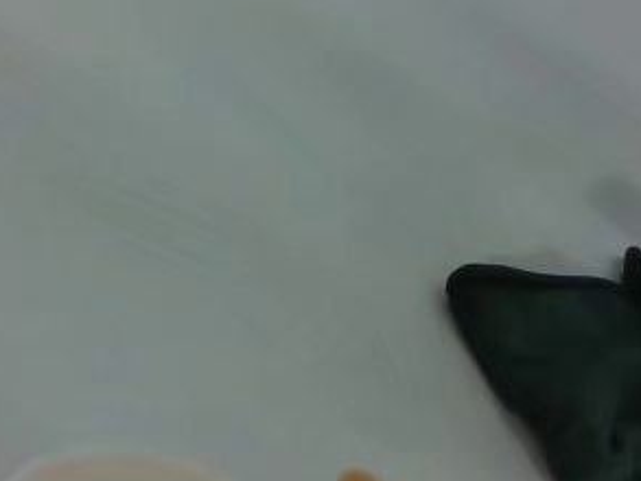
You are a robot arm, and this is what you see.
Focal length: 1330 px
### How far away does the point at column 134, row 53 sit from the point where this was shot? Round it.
0.57 m

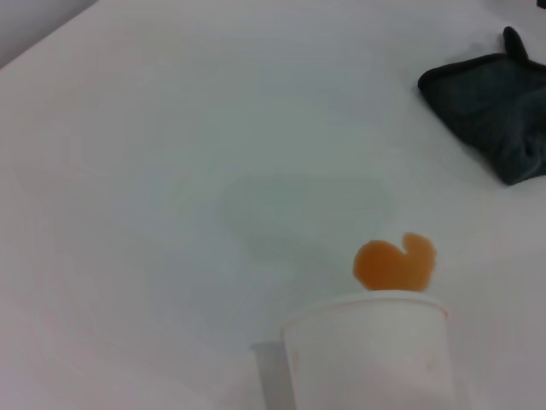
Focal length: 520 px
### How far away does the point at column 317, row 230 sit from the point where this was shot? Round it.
0.30 m

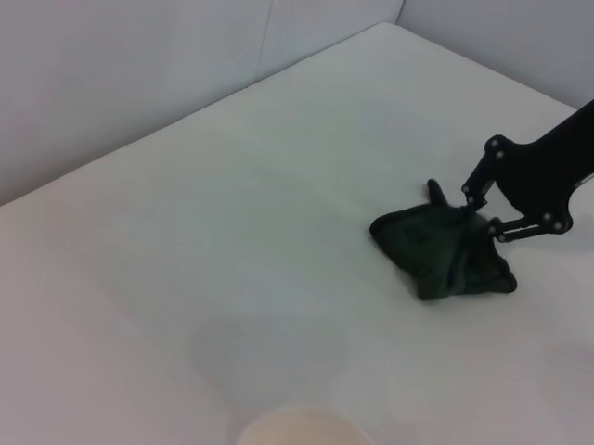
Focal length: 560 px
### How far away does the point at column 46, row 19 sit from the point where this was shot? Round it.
0.36 m

